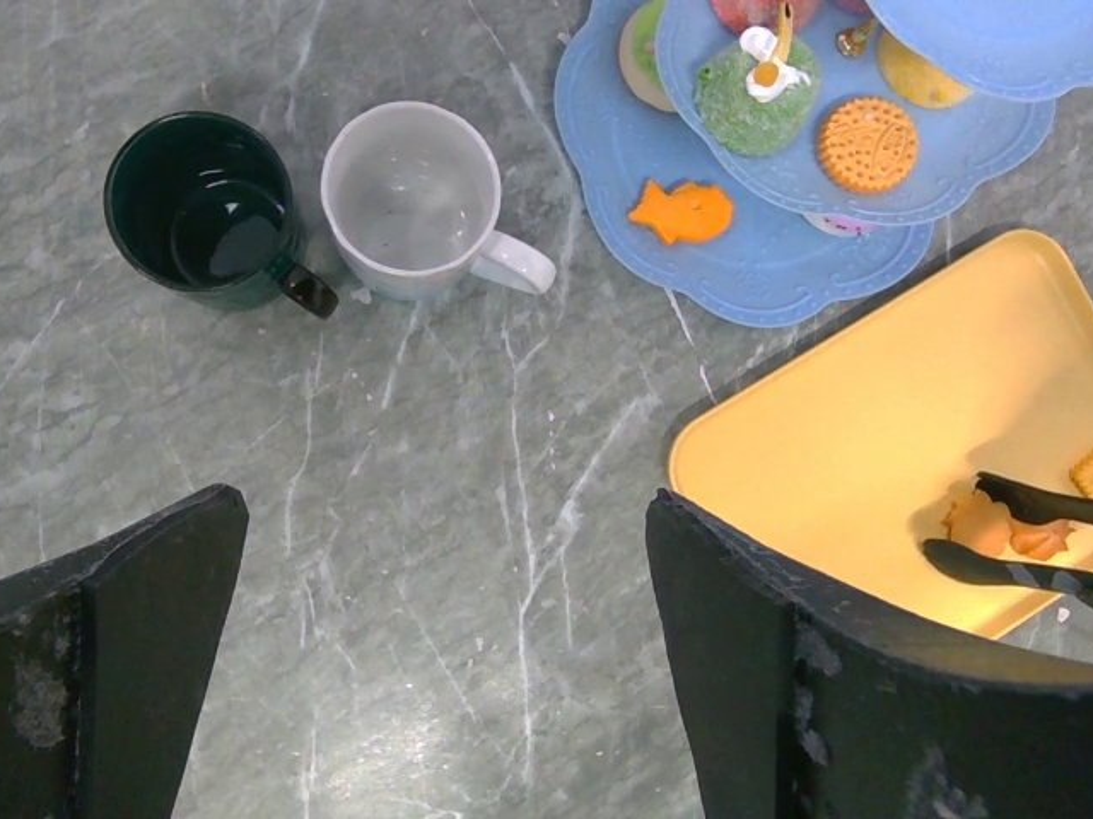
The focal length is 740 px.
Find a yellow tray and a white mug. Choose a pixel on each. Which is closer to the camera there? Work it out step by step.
Yellow tray: pixel (972, 379), depth ≈ 48.0 cm
White mug: pixel (410, 169), depth ≈ 41.9 cm
Depths: 41.9 < 48.0
Closer: white mug
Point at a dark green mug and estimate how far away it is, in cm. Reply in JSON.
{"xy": [204, 222], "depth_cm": 43.1}
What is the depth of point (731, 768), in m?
0.100
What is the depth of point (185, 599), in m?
0.119
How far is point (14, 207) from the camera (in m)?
0.427
